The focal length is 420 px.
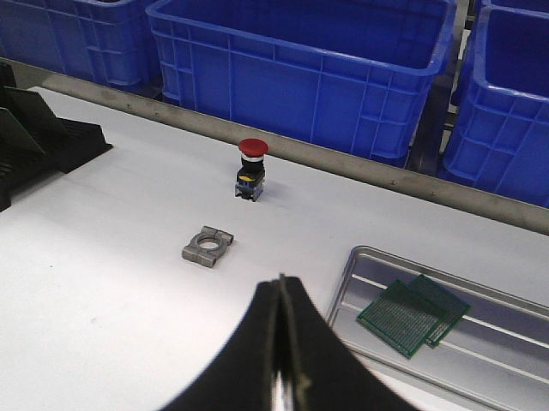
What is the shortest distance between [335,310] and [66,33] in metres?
0.622

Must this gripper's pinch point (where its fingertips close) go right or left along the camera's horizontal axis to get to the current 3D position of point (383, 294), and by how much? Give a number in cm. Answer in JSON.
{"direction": "right", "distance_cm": 11.0}

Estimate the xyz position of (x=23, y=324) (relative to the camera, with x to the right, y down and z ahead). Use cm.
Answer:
(-22.4, 11.2, 37.3)

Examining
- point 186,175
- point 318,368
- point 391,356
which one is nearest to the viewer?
point 318,368

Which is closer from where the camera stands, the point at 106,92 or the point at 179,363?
the point at 179,363

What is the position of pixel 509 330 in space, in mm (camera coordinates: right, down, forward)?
(230, 133, 421)

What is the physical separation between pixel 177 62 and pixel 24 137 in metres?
0.241

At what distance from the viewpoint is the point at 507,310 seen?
0.443 m

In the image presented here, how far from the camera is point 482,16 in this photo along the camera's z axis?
0.662m

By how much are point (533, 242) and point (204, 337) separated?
43.1 centimetres

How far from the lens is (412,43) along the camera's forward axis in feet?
2.533

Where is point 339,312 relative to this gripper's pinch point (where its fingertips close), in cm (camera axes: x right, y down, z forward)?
(6.0, 8.4, 29.9)

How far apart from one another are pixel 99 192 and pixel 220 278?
217 mm

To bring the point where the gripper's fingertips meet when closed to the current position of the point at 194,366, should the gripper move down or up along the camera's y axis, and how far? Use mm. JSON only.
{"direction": "down", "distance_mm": 111}

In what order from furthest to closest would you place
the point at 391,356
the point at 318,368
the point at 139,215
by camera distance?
the point at 139,215, the point at 391,356, the point at 318,368

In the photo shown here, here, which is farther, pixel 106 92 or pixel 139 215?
pixel 106 92

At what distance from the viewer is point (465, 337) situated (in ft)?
1.336

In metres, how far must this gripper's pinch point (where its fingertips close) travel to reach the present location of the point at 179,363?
0.275

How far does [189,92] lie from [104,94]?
6.70 inches

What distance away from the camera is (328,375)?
7.0 centimetres

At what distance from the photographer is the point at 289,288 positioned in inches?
4.20

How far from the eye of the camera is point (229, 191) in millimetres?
573

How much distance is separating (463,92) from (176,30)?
0.412 meters

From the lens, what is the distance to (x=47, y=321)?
1.236ft

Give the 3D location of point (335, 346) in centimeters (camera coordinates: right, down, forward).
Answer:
(1.1, 2.9, 8.0)

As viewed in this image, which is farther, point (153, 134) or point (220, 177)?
point (153, 134)

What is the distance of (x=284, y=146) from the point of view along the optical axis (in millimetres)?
656
